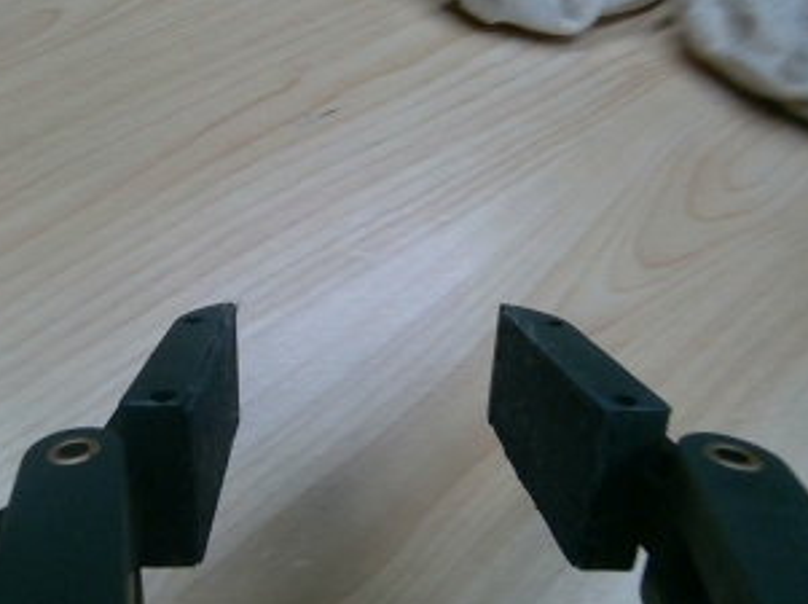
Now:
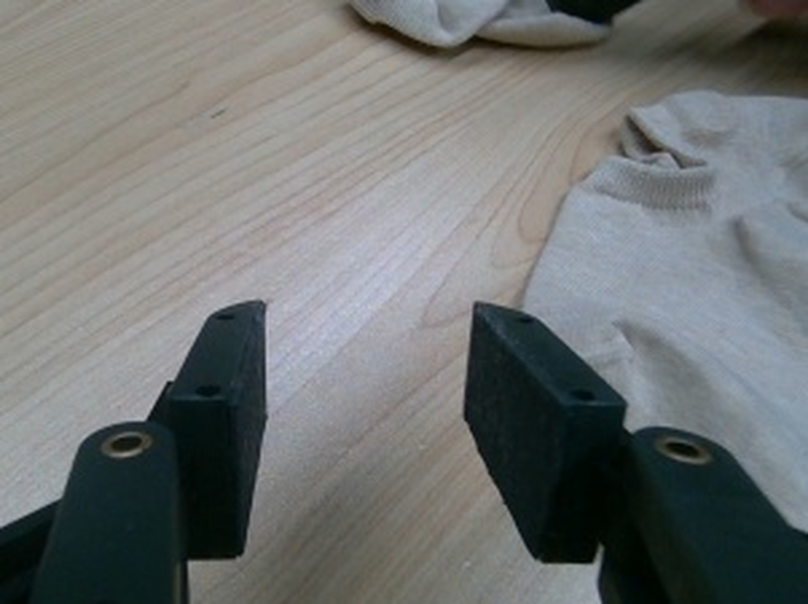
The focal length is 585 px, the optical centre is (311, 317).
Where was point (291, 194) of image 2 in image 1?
[405, 200]
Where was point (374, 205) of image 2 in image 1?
[489, 217]
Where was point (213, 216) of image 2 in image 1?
[328, 217]
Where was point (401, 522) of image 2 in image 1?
[525, 544]
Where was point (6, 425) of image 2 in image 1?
hidden
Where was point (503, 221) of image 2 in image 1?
[620, 243]
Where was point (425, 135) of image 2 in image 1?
[539, 149]
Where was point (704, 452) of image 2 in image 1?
on the gripper
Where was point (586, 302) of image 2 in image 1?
[711, 334]
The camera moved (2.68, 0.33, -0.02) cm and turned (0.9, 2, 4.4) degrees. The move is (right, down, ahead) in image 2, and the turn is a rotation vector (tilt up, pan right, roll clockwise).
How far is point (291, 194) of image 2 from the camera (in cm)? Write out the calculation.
In image 1: (405, 200)
Lens distortion: small
Corrected for the turn = (405, 200) rotated by (-0.9, -2, -4.4) degrees = (375, 204)
Parallax in x = 375 − 291 = 84 px
Pixels from centre = 375 − 311 = 64 px
Depth = (focal length × move right − pixels from centre × move ahead) / parallax = (585 × 2.68 − 64 × (-0.02)) / 84 = (1567.8 − (-1.28)) / 84 = 1569.08 / 84 = 18.7 cm
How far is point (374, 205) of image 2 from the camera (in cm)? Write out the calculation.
In image 1: (489, 217)
Lens distortion: small
Corrected for the turn = (489, 217) rotated by (-0.9, -2, -4.4) degrees = (459, 215)
Parallax in x = 459 − 374 = 85 px
Pixels from centre = 459 − 311 = 148 px
Depth = (focal length × move right − pixels from centre × move ahead) / parallax = (585 × 2.68 − 148 × (-0.02)) / 85 = (1567.8 − (-2.96)) / 85 = 1570.76 / 85 = 18.5 cm
